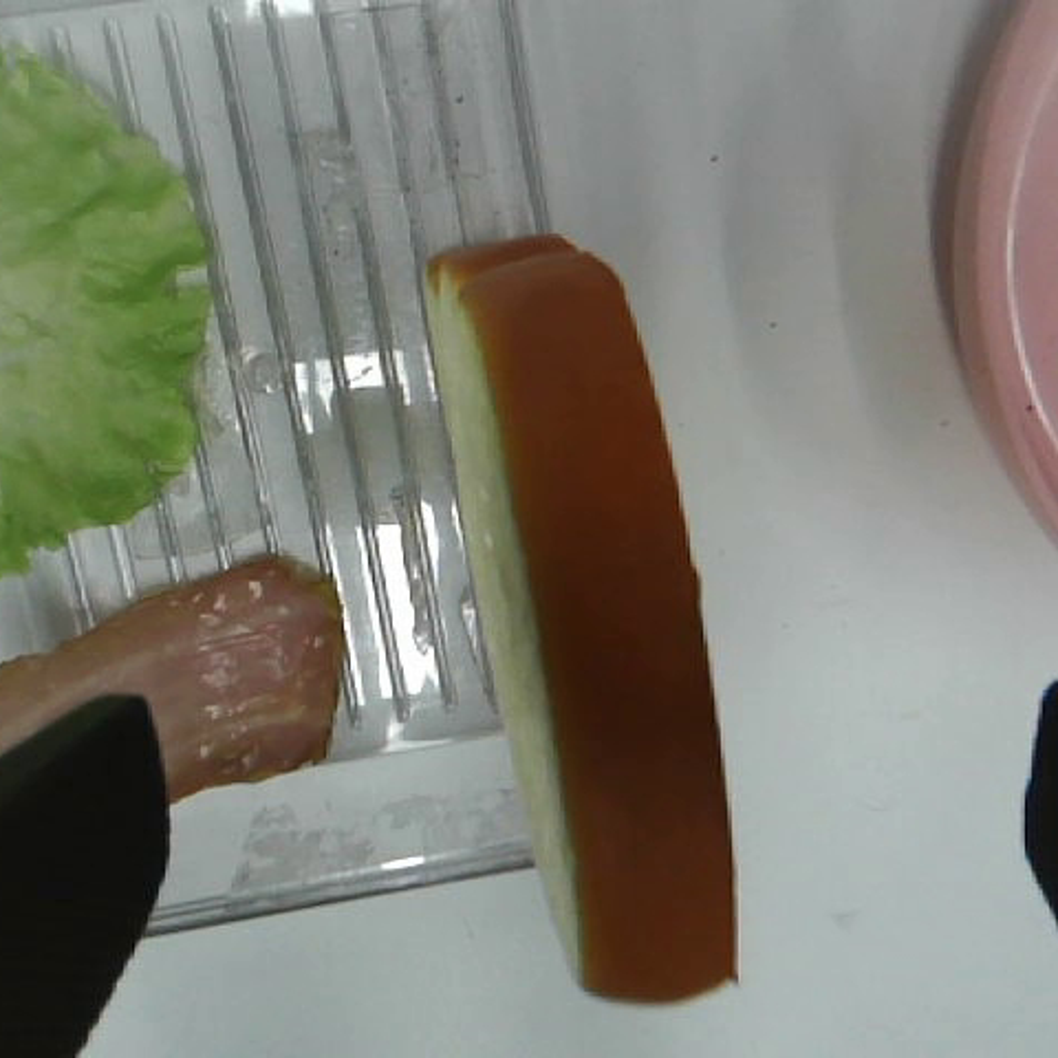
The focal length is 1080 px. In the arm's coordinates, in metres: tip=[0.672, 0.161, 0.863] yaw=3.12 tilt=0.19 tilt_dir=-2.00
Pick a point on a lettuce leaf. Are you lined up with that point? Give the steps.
Lettuce leaf: at (51, 309)
Spot straight below the gripper: (596, 766)
Gap right in the picture ≈ -0.102 m
Gap up in the picture ≈ 0.043 m
Picture right, in the arm's axes = (cos(yaw), sin(yaw)) = (cos(3.12), sin(3.12)) = (-1.000, 0.022)
Picture up, in the arm's axes = (-sin(yaw), cos(yaw)) = (-0.022, -1.000)
Move = gap right * picture right + gap up * picture up = -0.102 * (-1.000, 0.022) + 0.043 * (-0.022, -1.000) = (0.101, -0.045) m
Target = tip + move = (0.672, 0.161) + (0.101, -0.045) = (0.773, 0.116) m
Length of the move = sqrt(0.101^2 + (-0.045)^2) = 0.111 m
Lined up (within 0.02 m)? 0.111 >= 0.02, so no
